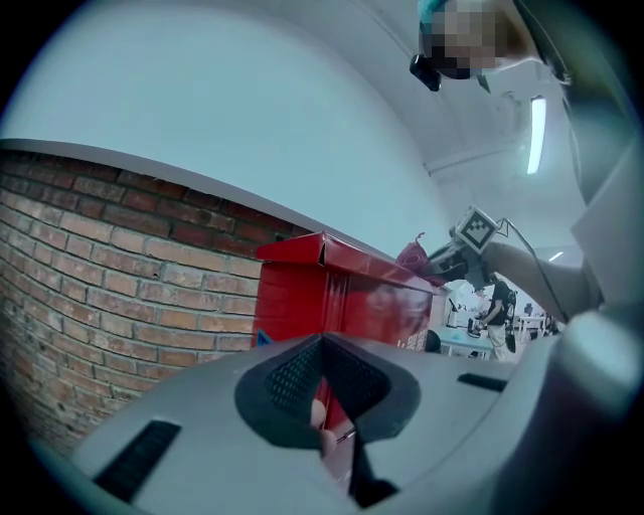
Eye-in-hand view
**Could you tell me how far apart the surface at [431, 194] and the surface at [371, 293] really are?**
79.0 inches

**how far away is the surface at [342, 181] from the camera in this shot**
21.2 inches

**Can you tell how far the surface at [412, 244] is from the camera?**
12.6 inches

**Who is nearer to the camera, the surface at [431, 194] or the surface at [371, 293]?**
the surface at [371, 293]

